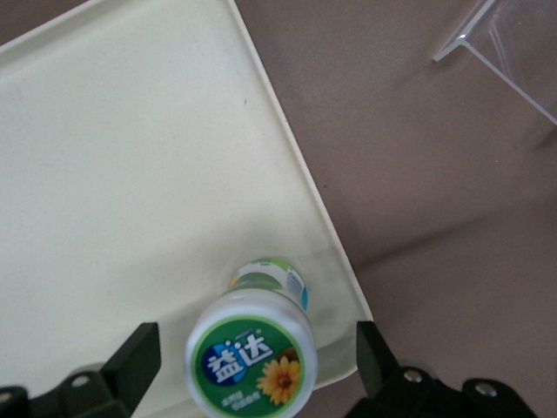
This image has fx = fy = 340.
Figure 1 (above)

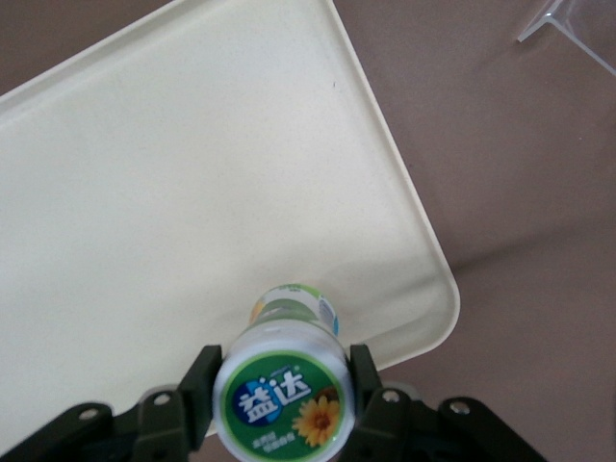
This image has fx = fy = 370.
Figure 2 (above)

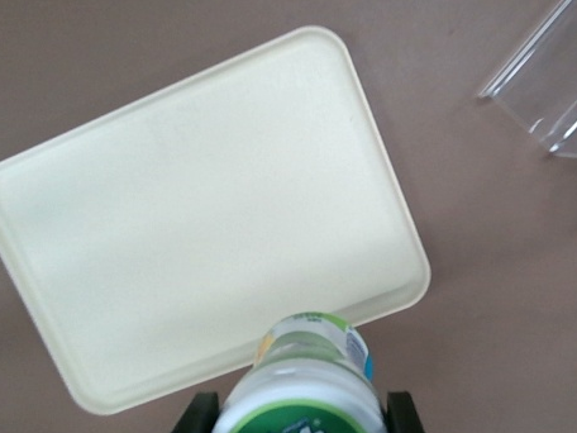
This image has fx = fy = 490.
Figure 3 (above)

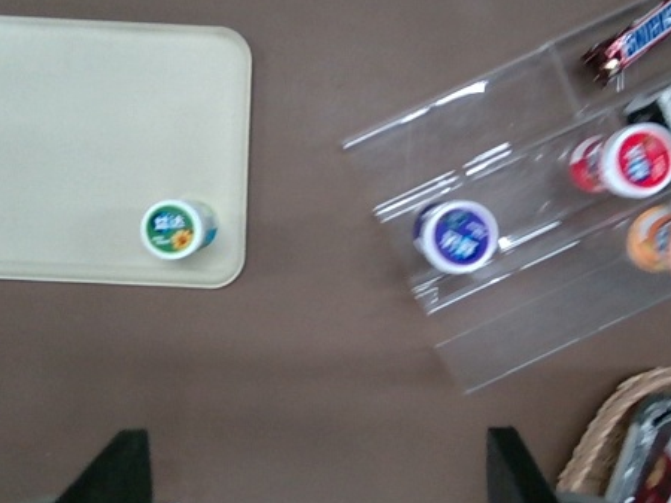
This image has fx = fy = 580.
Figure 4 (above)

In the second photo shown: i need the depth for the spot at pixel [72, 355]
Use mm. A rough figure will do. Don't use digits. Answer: two hundred seventy-one millimetres
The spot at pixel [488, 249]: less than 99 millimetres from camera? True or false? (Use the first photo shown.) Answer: false
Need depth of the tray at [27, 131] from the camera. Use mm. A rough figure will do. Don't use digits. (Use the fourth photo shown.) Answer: five hundred ninety-eight millimetres
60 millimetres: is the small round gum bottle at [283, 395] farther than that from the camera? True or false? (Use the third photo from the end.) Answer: true
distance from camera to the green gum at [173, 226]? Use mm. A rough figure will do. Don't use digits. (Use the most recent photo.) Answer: five hundred twenty-five millimetres
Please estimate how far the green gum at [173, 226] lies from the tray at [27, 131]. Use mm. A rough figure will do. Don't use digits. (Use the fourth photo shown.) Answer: two hundred eleven millimetres
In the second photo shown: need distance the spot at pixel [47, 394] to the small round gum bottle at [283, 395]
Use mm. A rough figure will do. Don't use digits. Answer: two hundred forty-seven millimetres
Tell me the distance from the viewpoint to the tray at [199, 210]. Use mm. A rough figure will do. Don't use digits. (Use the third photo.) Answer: four hundred seventy-two millimetres
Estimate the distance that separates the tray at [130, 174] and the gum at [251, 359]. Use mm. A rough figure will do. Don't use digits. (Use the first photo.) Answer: one hundred forty millimetres
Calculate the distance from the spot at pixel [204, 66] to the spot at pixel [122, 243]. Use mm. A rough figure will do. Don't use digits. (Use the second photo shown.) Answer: one hundred thirty-three millimetres
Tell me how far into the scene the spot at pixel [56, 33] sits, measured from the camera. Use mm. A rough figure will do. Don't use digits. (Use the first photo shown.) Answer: two hundred three millimetres
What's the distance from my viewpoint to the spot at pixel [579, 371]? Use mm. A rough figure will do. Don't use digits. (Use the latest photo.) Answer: six hundred fourteen millimetres
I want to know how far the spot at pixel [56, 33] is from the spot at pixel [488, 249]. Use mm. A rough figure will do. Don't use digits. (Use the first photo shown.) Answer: two hundred ninety-seven millimetres
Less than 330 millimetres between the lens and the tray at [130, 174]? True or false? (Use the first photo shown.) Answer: true
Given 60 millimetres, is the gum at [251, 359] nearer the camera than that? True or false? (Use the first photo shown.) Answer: false
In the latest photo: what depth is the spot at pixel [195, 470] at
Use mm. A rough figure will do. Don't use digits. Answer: six hundred twenty-nine millimetres
